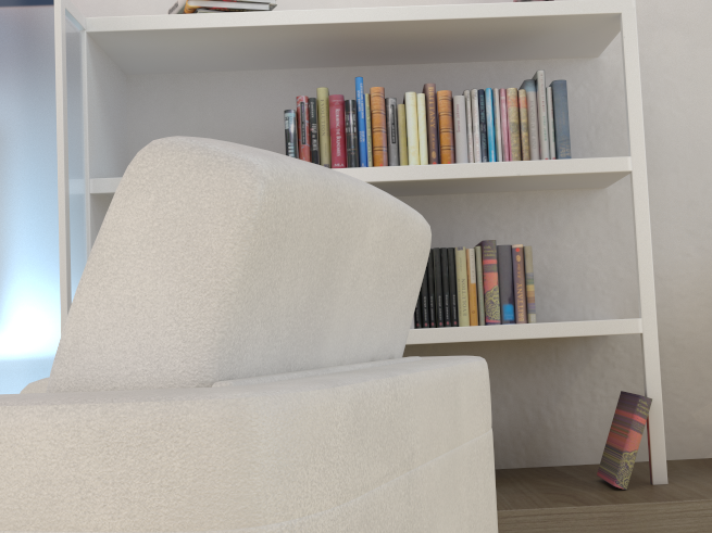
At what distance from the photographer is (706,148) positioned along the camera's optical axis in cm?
319

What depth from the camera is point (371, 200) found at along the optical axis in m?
1.25

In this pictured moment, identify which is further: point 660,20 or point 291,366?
point 660,20

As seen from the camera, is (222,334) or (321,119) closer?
(222,334)

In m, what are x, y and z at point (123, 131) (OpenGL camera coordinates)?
(-0.75, 0.44, -3.16)

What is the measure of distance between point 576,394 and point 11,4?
2.05 meters

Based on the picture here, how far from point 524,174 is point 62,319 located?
1.31 metres

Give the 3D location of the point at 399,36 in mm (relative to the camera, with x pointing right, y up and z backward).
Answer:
(132, 697, -2907)

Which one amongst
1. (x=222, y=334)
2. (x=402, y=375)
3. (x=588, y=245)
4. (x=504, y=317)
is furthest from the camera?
(x=588, y=245)

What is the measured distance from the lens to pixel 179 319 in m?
0.97

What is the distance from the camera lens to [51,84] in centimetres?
254

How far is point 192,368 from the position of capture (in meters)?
0.97

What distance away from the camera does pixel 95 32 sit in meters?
2.77

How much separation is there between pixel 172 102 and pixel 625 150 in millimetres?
1518

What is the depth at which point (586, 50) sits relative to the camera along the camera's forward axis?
10.3 feet

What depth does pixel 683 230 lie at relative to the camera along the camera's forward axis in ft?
10.4

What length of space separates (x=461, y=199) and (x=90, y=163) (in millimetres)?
1180

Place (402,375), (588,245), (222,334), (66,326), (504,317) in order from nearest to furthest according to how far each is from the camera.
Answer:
(222,334) < (66,326) < (402,375) < (504,317) < (588,245)

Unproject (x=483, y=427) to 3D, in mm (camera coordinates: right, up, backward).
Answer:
(191, -241, -1441)

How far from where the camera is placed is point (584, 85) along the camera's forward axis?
10.5 feet

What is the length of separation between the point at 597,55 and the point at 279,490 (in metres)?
2.67

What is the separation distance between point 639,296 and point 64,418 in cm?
213

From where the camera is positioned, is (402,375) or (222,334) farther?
(402,375)
